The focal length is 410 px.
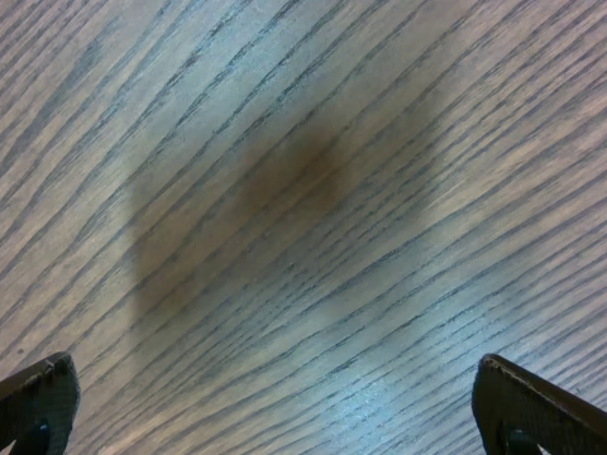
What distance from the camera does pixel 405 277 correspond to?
0.156 metres

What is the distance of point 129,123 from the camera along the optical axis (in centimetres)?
13.8

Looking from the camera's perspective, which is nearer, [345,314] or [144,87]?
[144,87]

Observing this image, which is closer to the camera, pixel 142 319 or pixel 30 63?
pixel 30 63

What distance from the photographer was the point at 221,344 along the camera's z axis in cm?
16.2

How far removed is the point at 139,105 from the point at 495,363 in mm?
129

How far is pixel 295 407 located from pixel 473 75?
14.2 centimetres

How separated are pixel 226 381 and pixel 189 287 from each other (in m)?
0.043

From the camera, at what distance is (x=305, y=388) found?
0.551 feet

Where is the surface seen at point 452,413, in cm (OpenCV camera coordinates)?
(6.1, 7.7, 17.3)

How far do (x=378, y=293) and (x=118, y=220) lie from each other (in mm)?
101

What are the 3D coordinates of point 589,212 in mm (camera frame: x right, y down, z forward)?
(101, -5, 152)

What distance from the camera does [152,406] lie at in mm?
169

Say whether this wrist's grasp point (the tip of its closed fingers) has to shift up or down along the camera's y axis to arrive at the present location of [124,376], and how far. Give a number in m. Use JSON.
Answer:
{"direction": "down", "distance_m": 0.027}

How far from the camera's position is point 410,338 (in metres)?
0.163

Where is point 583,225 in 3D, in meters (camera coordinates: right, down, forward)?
(0.100, -0.001, 0.153)

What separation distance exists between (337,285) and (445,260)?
4.1 centimetres

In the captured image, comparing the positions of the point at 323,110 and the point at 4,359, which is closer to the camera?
the point at 323,110

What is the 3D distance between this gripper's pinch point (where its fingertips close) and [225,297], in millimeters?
66

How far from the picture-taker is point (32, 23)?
129mm

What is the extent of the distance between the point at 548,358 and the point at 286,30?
6.19 inches

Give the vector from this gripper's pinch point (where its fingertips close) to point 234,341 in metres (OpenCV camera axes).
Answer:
(-0.020, 0.011, 0.067)

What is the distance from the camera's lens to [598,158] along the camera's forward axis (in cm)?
14.7

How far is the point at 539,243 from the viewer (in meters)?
0.154

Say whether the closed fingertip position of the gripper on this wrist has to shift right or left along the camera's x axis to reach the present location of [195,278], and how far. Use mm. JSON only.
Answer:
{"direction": "left", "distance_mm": 34}
